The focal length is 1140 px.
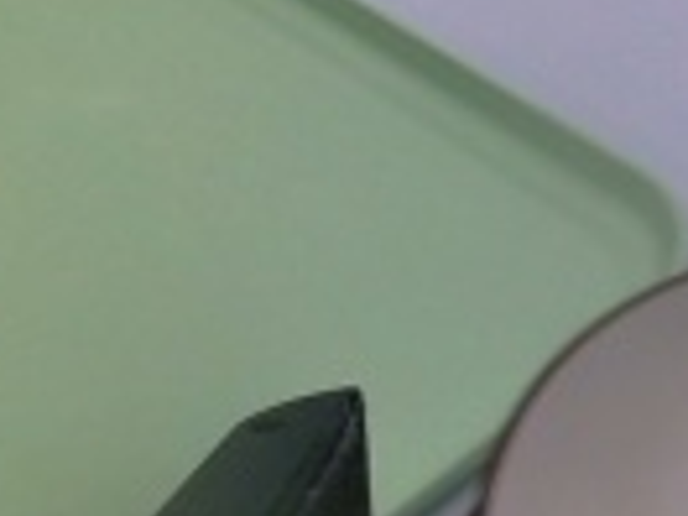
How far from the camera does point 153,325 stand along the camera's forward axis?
0.284m

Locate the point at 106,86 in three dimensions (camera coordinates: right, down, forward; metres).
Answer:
(-0.065, -0.048, 0.359)

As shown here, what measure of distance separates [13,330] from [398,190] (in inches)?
3.88

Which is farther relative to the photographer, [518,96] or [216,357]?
[518,96]

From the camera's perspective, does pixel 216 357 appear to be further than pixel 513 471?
Yes

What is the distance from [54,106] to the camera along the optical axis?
0.354 meters

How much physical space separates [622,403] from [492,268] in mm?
109

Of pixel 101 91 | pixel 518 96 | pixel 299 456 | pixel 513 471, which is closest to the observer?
pixel 299 456

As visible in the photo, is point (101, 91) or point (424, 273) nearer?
point (424, 273)

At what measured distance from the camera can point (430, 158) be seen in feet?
1.026

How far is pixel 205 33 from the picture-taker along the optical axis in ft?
1.221

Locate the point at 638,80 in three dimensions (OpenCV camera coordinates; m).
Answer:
(0.086, -0.053, 0.331)

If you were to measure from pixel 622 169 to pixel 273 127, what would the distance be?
0.101m

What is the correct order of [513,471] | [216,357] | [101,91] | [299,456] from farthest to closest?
[101,91] → [216,357] → [513,471] → [299,456]

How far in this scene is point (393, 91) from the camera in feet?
1.105

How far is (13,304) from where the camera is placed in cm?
29.7

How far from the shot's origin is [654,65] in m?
0.335

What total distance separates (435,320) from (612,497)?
0.103m

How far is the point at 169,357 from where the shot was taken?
27.5 cm

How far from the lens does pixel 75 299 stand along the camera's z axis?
11.62 inches

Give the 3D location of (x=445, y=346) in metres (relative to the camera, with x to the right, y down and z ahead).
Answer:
(0.024, 0.020, 0.263)

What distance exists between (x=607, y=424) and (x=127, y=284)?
0.156 metres

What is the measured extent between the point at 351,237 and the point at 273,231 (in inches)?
0.81
